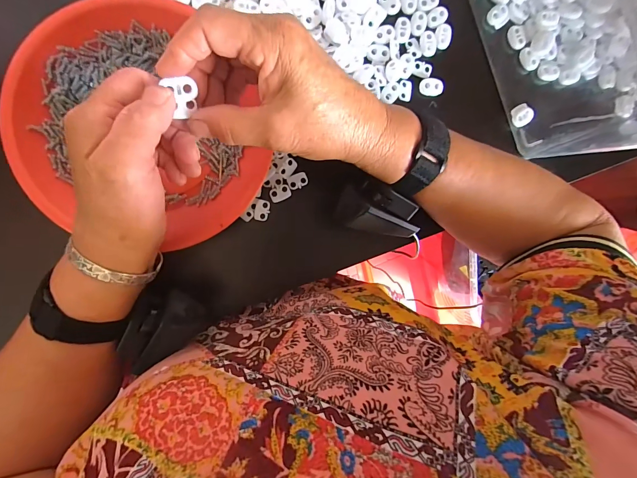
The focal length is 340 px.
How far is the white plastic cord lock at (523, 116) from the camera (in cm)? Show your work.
Opposite edges: (511, 123), (532, 109)
Physical size ≈ 2.5 cm
Apparent size = √((532 - 511)² + (123 - 109)²) = 25 px
Depth = focal length · physical size / apparent size = 340 · 2.5 / 25 = 34.0 cm
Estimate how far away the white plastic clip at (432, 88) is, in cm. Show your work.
Opposite edges: (418, 87), (443, 87)
Physical size ≈ 2.4 cm
Apparent size = 443 - 418 = 25 px
Depth = focal length · physical size / apparent size = 340 · 2.4 / 25 = 32.6 cm
